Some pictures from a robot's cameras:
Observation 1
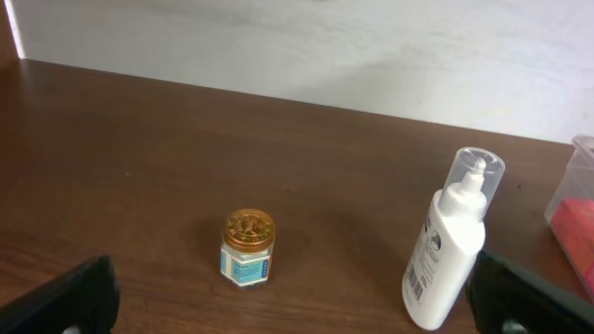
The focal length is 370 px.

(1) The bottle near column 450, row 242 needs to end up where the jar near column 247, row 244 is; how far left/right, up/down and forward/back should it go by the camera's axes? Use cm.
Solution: left: 13.3cm, down: 1.1cm and forward: 3.6cm
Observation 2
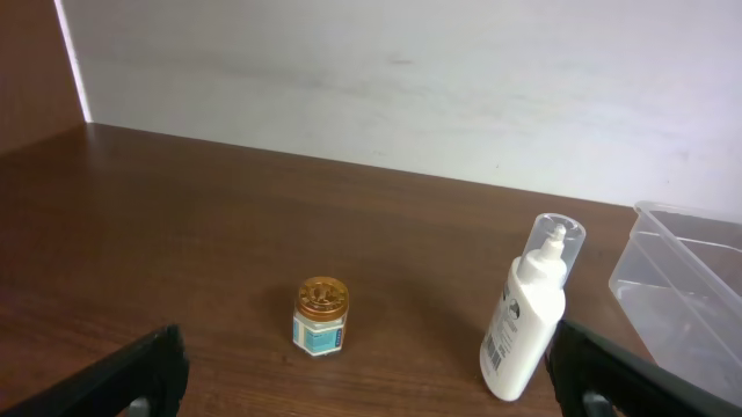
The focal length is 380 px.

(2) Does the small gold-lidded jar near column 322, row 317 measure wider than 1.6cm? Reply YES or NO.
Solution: YES
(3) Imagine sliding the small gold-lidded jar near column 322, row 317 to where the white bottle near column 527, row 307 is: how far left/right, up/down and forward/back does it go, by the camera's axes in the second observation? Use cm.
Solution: right: 13.2cm, up: 1.7cm and back: 3.7cm
